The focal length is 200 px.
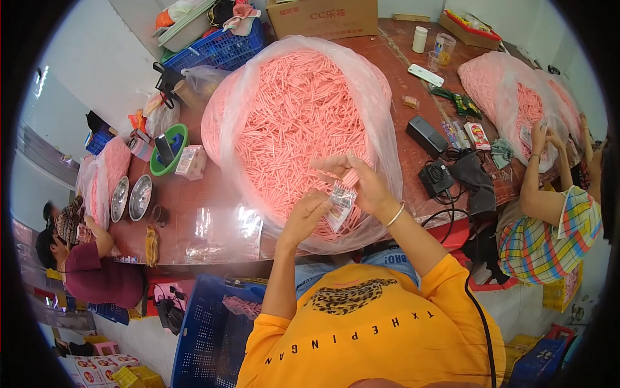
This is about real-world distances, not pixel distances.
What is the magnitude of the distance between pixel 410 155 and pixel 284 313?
0.518 meters

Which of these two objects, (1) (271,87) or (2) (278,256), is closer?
(2) (278,256)

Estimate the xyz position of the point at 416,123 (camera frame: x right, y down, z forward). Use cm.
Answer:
(29.0, -20.3, 48.5)

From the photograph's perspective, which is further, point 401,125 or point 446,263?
point 401,125

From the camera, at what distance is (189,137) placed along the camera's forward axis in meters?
0.715

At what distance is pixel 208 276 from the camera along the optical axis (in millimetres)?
685

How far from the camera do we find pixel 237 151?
49.7cm

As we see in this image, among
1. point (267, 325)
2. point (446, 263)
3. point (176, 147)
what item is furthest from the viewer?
point (176, 147)

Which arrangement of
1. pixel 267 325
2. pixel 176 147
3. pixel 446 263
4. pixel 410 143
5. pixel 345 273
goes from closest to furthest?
1. pixel 446 263
2. pixel 267 325
3. pixel 345 273
4. pixel 410 143
5. pixel 176 147

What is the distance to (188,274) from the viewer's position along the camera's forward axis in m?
1.237

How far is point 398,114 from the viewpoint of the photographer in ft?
1.841

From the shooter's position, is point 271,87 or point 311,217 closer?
point 311,217

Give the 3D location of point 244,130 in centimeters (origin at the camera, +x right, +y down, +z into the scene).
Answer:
(-19.6, -17.7, 50.4)

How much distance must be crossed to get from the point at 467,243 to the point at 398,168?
106.4cm

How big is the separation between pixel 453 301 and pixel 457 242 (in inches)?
21.00

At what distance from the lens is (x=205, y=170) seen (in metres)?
0.624

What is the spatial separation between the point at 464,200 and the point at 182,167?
0.889 meters

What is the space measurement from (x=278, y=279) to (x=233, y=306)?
0.621 meters

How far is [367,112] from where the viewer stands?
1.422 ft

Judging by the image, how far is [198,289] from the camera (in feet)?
2.116

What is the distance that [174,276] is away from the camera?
3.917 ft

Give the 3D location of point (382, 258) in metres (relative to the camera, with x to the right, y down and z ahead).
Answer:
(0.213, 0.199, 0.578)

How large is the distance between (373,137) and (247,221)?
1.274 feet
